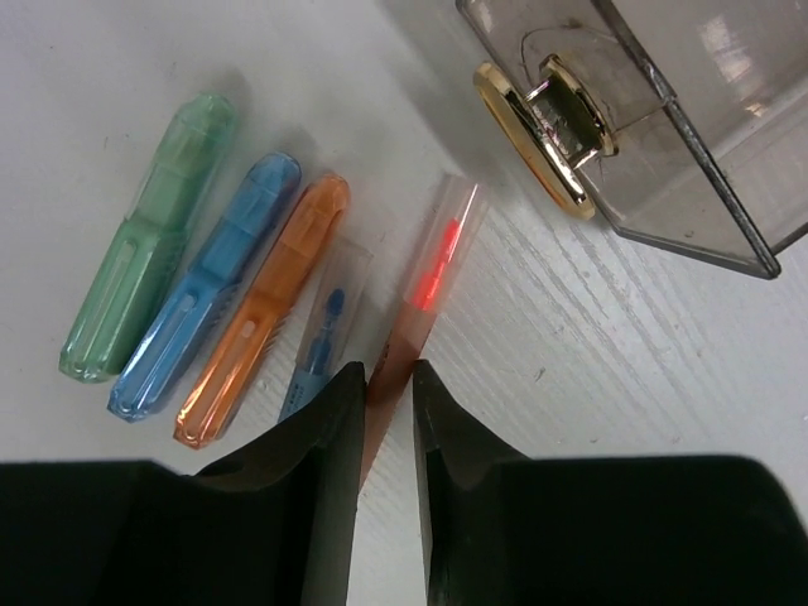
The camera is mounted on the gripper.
Suppose someone exchanges the positions of the blue pen at pixel (192,309) and the red pen at pixel (461,211); where would the blue pen at pixel (192,309) sit relative to the red pen at pixel (461,211) in the photo, right or left?
[A] right
[B] left
A
If the gripper were directly over the blue pen at pixel (192,309) but should be over the red pen at pixel (461,211), which way should it shift to correct the error, left or right?
[A] left
[B] right
B
